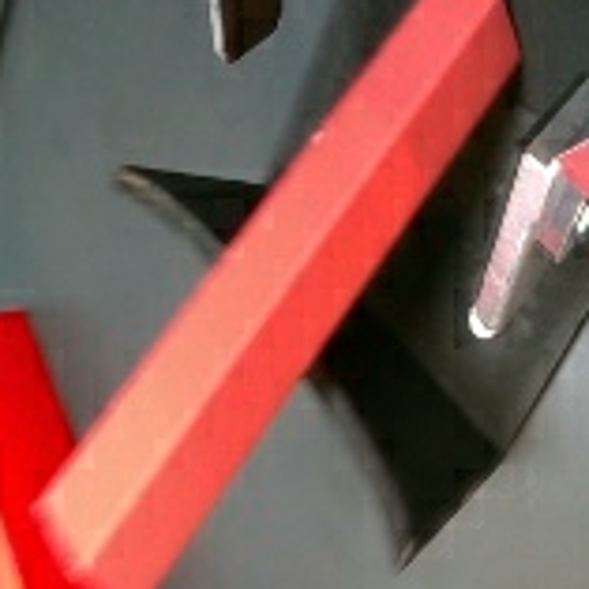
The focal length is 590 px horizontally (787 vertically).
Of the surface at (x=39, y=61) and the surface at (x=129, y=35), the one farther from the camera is the surface at (x=39, y=61).
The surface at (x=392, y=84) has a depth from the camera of 153 millimetres.
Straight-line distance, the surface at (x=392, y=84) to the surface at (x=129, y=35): 183 millimetres.
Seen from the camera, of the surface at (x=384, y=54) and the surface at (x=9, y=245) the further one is the surface at (x=9, y=245).
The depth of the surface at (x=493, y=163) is 182 millimetres.
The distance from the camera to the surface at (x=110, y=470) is 135 millimetres.
